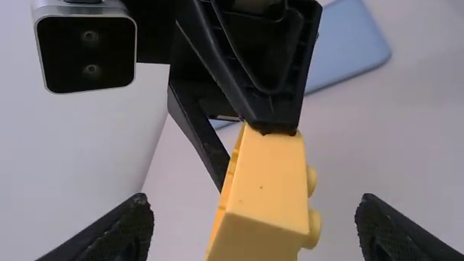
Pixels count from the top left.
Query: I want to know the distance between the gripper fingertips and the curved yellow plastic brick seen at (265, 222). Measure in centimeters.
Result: approx. 3.5 cm
